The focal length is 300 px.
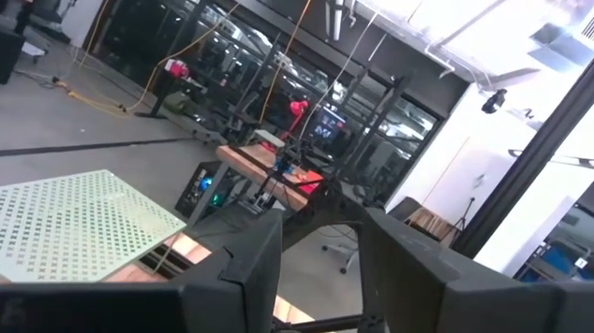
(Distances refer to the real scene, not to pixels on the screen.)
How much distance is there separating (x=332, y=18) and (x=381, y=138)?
6.613ft

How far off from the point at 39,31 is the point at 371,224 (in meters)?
6.050

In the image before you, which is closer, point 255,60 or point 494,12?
point 494,12

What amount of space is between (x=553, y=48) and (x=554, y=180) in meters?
1.825

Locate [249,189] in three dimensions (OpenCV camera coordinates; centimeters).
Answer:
(-50.2, 24.4, 323.7)

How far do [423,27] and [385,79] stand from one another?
91.8cm

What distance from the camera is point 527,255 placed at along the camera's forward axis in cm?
365.4

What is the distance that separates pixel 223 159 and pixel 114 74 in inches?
160.91

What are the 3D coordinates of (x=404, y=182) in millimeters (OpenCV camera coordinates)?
(1640, 250, 4629)

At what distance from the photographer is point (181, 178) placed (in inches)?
122.88

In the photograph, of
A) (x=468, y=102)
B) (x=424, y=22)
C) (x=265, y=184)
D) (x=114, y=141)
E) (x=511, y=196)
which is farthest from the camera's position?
(x=468, y=102)

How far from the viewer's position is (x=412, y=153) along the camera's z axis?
4.778 meters

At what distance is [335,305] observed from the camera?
2.672m

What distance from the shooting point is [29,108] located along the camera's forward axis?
2.669 meters

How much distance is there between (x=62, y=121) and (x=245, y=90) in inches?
93.88

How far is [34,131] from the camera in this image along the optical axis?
240.8 cm

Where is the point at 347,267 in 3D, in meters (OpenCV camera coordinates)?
(0.579, 1.172, 3.488)

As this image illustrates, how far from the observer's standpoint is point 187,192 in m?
2.523

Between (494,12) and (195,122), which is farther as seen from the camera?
(195,122)

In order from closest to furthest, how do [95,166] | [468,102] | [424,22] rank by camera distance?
[95,166] → [424,22] → [468,102]

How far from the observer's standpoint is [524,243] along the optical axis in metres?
3.611

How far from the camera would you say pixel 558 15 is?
2298 mm
